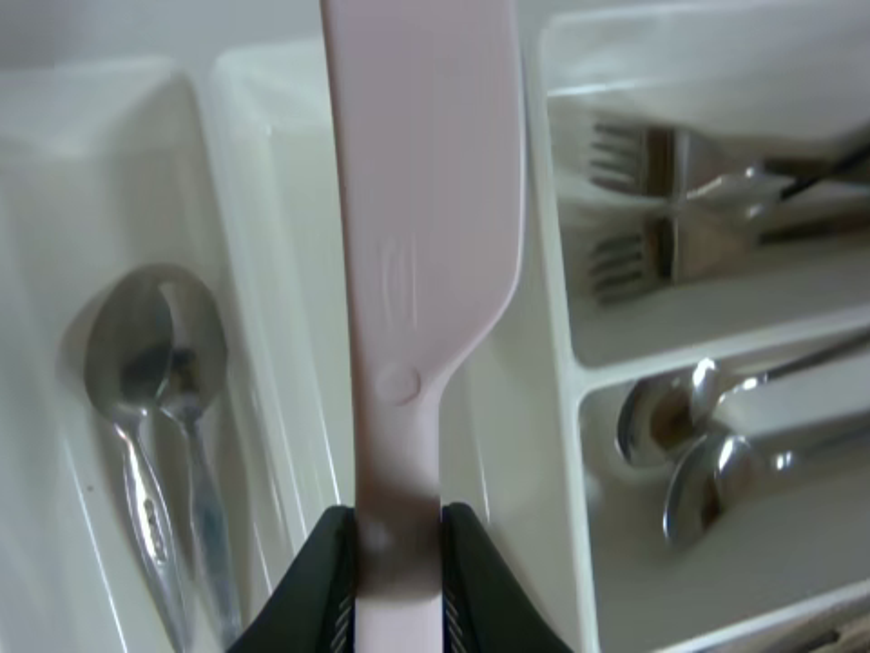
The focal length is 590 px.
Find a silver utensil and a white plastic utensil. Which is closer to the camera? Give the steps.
Silver utensil: at (194, 387), depth ≈ 18.3 cm
White plastic utensil: at (425, 307), depth ≈ 7.7 cm
Comparison: 7.7 < 18.3
Closer: white plastic utensil
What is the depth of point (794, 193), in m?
0.23
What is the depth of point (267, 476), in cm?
19.8
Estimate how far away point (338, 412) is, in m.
0.20
